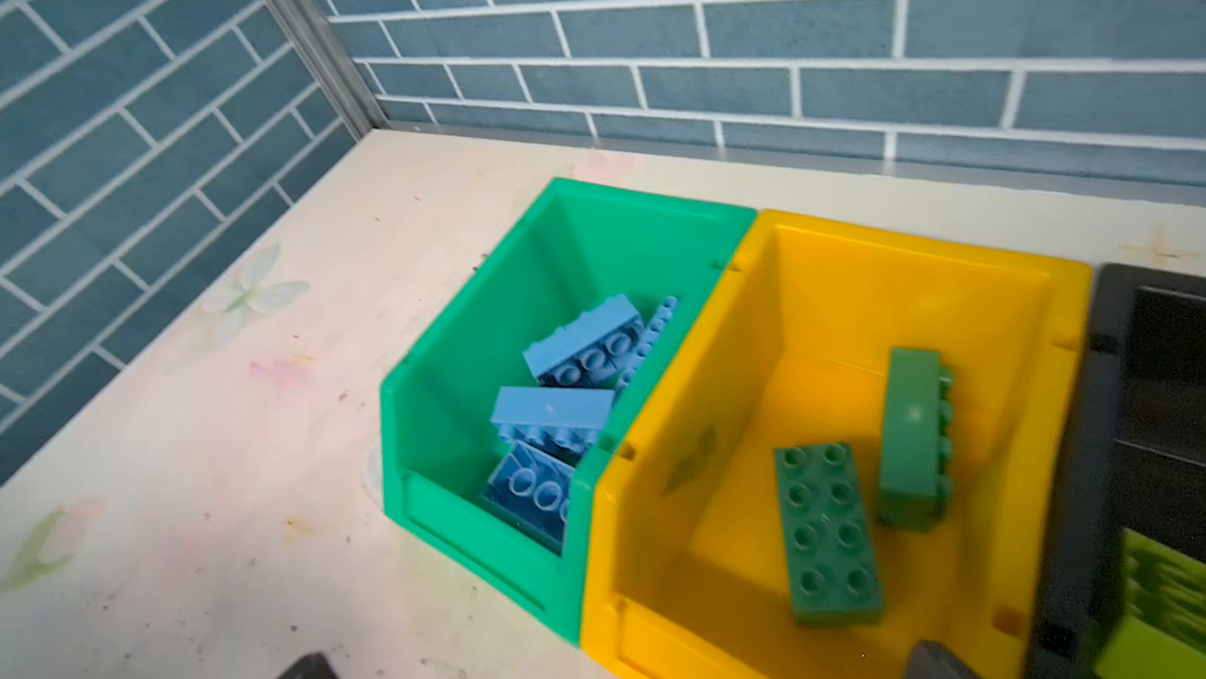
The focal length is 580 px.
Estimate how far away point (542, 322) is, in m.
0.33
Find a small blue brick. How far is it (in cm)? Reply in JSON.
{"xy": [572, 357], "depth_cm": 31.5}
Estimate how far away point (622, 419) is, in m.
0.21
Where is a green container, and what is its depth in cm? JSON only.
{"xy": [594, 244], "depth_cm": 32.8}
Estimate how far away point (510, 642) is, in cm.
25.9
